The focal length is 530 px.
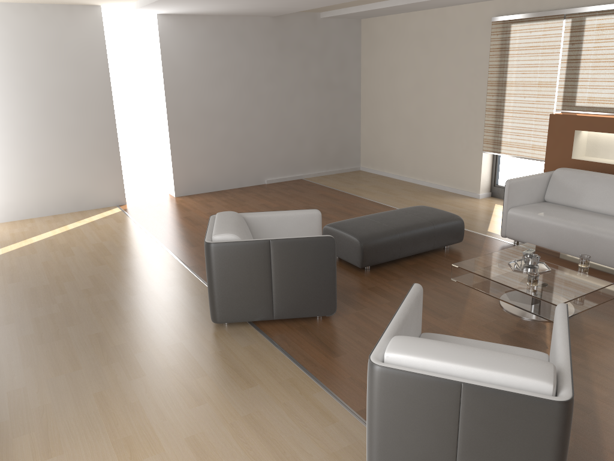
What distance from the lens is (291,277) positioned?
3.75m

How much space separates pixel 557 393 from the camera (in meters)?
1.94

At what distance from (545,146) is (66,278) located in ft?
17.7

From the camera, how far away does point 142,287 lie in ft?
15.1

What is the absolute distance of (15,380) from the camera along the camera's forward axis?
3257mm

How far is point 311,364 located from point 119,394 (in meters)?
1.15

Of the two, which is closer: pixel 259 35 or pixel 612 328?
pixel 612 328

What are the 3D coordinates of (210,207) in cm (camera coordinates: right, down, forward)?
(-131, -31, 721)

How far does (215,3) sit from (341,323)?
420 cm

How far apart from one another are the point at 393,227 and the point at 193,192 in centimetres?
396

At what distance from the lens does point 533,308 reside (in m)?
3.54

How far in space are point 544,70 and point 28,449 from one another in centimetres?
613

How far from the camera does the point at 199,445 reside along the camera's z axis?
2651 millimetres

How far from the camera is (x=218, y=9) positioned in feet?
22.1

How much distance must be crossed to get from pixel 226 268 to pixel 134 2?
445 cm

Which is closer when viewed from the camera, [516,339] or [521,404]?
[521,404]

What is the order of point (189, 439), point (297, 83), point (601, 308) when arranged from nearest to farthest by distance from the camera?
point (189, 439), point (601, 308), point (297, 83)

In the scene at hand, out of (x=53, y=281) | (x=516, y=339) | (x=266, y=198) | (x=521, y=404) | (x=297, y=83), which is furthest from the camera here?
(x=297, y=83)

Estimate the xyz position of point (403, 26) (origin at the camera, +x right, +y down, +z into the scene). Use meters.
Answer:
(1.44, -3.05, 7.97)

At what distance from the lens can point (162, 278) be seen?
478 cm

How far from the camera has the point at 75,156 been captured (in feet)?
22.9

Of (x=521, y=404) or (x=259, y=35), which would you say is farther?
(x=259, y=35)

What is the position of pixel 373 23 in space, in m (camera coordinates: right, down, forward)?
(1.06, -3.31, 8.53)
